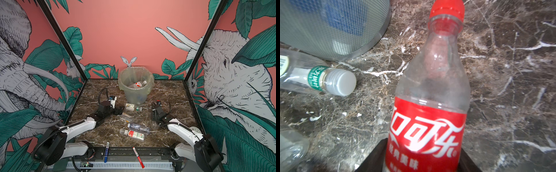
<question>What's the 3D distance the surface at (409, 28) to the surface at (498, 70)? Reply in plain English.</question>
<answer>It comes to 19.0 cm.</answer>
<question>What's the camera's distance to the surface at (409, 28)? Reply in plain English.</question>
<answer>20.6 cm or so.</answer>
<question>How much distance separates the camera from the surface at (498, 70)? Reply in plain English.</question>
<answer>Close to 17.8 cm.</answer>
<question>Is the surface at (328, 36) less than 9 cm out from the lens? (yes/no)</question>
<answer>no</answer>
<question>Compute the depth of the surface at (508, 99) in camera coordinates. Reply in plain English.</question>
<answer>About 16.7 cm from the camera.</answer>
